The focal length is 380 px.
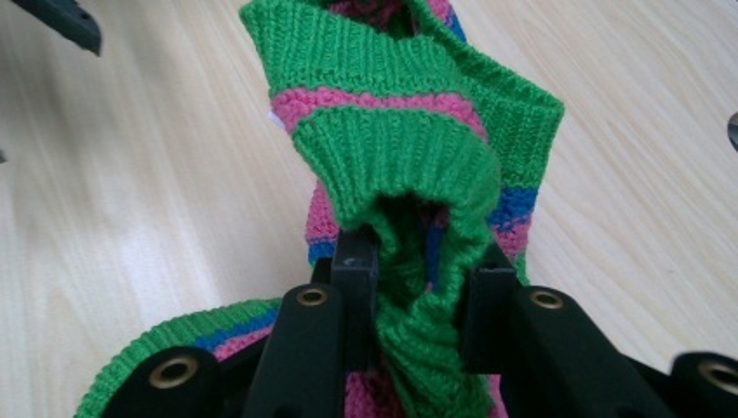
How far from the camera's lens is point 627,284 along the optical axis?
225mm

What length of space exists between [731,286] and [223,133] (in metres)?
0.327

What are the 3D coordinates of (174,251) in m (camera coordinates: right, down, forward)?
(-0.109, 0.024, 0.213)

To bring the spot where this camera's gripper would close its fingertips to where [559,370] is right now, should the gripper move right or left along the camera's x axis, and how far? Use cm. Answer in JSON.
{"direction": "right", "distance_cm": 1.8}

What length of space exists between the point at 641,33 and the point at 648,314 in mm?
216

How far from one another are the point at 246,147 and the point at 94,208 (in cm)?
9.3

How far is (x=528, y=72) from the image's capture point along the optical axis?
0.272m

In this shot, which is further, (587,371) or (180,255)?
(180,255)

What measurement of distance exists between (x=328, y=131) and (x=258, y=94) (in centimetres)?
18.9

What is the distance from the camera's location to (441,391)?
3.28 inches

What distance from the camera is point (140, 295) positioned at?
20.4cm

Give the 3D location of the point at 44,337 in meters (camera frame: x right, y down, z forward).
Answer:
(-0.167, 0.066, 0.194)

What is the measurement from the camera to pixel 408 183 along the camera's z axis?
3.14 inches

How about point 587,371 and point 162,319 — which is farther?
point 162,319

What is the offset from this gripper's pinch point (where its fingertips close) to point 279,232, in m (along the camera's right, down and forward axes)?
(-0.061, 0.007, 0.108)

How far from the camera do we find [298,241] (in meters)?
0.220

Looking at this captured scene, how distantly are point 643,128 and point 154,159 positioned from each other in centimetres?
32.6

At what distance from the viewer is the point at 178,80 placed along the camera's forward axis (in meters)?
0.249

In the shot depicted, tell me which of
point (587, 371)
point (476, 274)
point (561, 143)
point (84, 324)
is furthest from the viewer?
point (561, 143)

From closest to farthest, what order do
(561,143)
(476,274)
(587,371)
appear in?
(587,371) < (476,274) < (561,143)

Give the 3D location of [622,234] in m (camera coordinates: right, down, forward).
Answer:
(0.159, 0.016, 0.236)

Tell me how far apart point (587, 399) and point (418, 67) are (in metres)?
0.077

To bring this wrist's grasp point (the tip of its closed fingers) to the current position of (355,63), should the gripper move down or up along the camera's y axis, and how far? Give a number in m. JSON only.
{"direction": "up", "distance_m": 0.041}

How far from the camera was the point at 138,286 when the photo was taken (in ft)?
0.674

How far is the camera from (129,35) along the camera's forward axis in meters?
0.259

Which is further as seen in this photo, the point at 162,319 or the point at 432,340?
the point at 162,319

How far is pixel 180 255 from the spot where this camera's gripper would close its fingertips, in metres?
0.154
